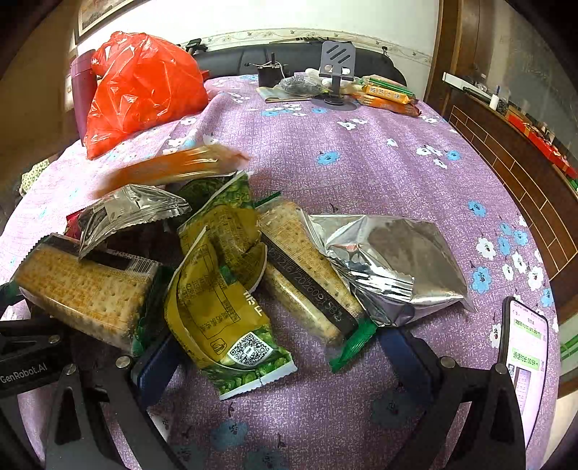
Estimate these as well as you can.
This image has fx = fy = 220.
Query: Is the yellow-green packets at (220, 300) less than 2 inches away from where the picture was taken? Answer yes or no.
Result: No
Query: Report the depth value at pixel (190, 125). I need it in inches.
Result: 10.4 inches
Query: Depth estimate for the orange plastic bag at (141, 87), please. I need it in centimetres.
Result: 22.5 centimetres
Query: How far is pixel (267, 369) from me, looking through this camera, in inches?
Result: 3.2 inches
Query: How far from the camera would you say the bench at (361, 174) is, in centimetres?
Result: 18.6 centimetres
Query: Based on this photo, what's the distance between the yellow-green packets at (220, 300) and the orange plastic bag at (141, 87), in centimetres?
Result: 37.3 centimetres
